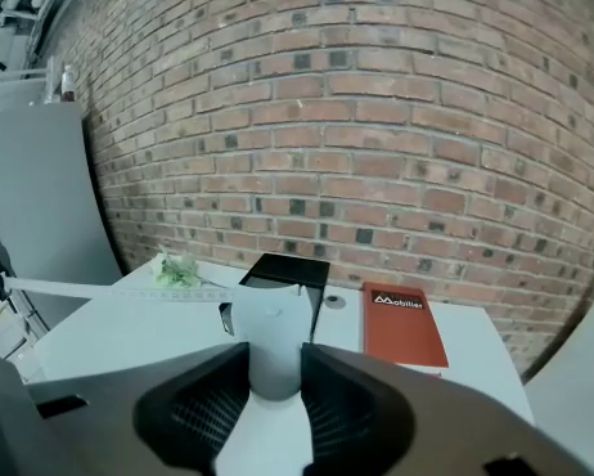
(1) How far does the tape at (112, 291) sit from the case at (269, 320)?
Solution: 28.4 in
(2) How far does the spot at pixel (414, 272) sit from the spot at pixel (167, 286)?
Solution: 29.1 in
(3) How far does the spot at pixel (265, 79) sit from the spot at pixel (427, 142)?
Solution: 15.6 in
(4) How far does the spot at pixel (239, 359) sit from the spot at pixel (181, 146)?
Solution: 25.6 in
(5) Could you estimate how far the spot at pixel (167, 286) is from the camera?
Solution: 21.1 in
